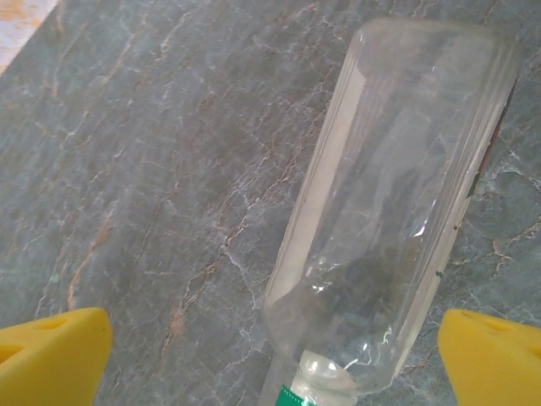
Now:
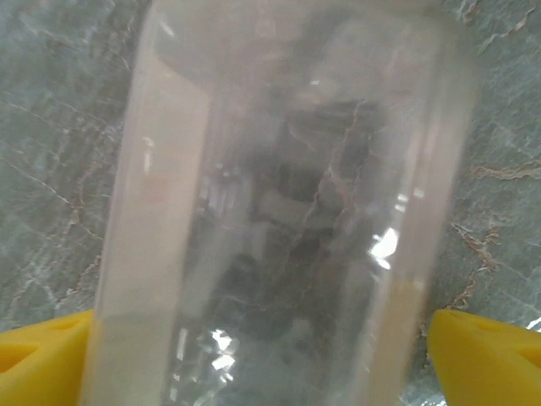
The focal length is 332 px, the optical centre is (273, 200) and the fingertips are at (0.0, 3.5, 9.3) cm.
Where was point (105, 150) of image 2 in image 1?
[291, 116]
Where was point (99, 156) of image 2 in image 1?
[287, 119]
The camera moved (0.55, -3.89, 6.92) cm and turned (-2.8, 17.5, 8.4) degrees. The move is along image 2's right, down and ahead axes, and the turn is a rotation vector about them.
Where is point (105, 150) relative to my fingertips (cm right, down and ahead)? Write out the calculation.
In image 1: (291, 116)
Lens distortion: small
Without the rotation = (291, 116) rotated by (2.8, -17.5, -8.4) degrees = (173, 101)
Parallax in x = 173 - 105 = 68 px
Pixels from centre = 173 - 273 = -100 px
Depth = (focal length * move right - pixels from centre * move ahead) / parallax = (332 * 0.55 - (-100) * 6.92) / 68 = (182.6 - (-692)) / 68 = 874.6 / 68 = 12.9 cm
Right of the camera = (x - centre x) * depth / focal length = (105 - 273) * 12.9 / 332 = -6.5 cm
Down from the camera = (y - centre y) * depth / focal length = (150 - 200) * 12.9 / 332 = -1.9 cm
Offset = (right, down, depth) - fingertips = (-6.5, -1.9, 12.9) - (0.0, 3.5, 9.3) = (-6.5, -5.4, 3.6) cm
Between the fingers? no
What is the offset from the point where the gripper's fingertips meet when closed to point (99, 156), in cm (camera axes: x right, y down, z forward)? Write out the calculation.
In image 1: (287, 119)
Lens distortion: small
Without the rotation = (287, 119) rotated by (2.8, -17.5, -8.4) degrees = (169, 104)
Parallax in x = 169 - 99 = 70 px
Pixels from centre = 169 - 273 = -104 px
Depth = (focal length * move right - pixels from centre * move ahead) / parallax = (332 * 0.55 - (-104) * 6.92) / 70 = (182.6 - (-719.68)) / 70 = 902.28 / 70 = 12.9 cm
Right of the camera = (x - centre x) * depth / focal length = (99 - 273) * 12.9 / 332 = -6.8 cm
Down from the camera = (y - centre y) * depth / focal length = (156 - 200) * 12.9 / 332 = -1.7 cm
Offset = (right, down, depth) - fingertips = (-6.8, -1.7, 12.9) - (0.0, 3.5, 9.3) = (-6.8, -5.2, 3.6) cm
Between the fingers? no
